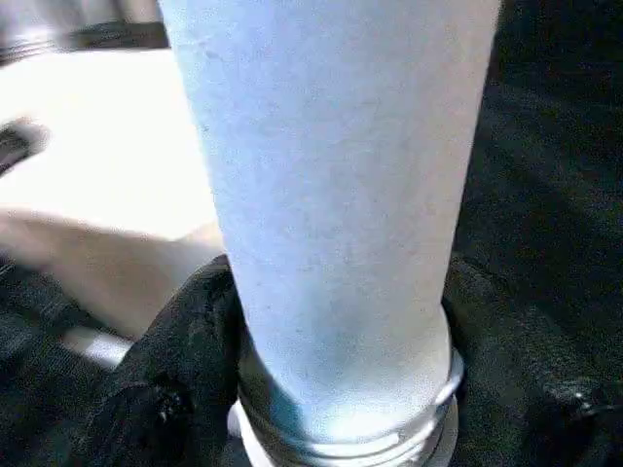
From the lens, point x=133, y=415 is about 2 inches away.
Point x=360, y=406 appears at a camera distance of 3 inches.
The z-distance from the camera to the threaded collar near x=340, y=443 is 3 inches.
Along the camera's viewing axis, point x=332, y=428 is 3 inches out.
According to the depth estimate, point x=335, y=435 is 3 inches from the camera.
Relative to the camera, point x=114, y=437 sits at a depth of 2 inches.
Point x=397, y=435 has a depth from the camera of 3 inches.
